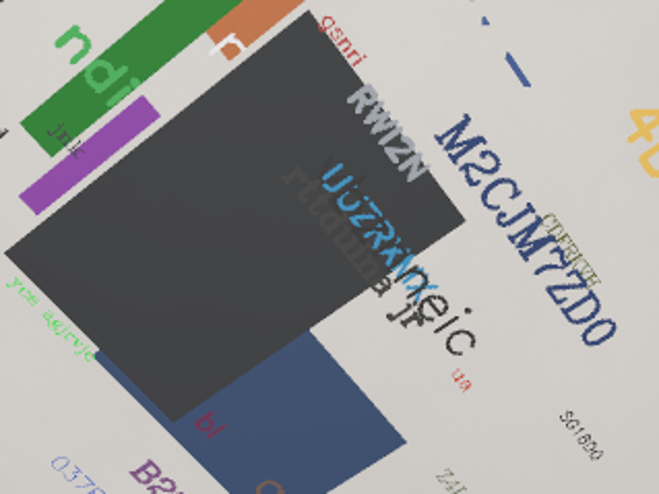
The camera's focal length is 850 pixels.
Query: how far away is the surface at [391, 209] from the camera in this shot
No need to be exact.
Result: ~7 inches
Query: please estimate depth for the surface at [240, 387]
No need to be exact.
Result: ~7 inches
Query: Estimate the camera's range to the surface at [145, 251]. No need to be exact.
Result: ~7 inches
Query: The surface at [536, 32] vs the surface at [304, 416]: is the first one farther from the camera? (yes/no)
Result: no
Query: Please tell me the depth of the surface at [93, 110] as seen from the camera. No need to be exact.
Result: ~6 inches
